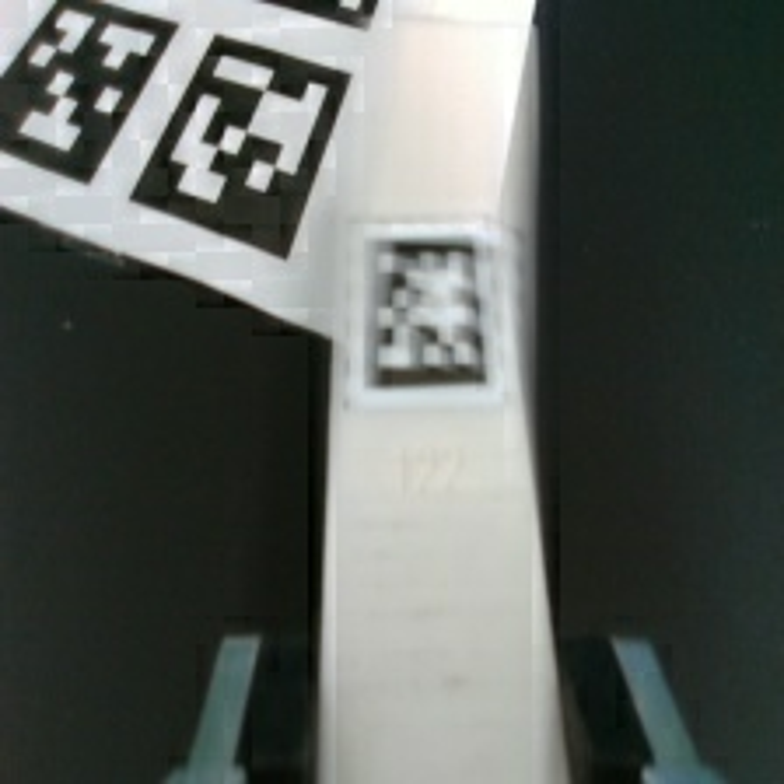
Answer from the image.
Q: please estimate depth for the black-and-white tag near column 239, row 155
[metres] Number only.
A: 0.158
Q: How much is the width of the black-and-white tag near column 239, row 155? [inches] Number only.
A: 1.8
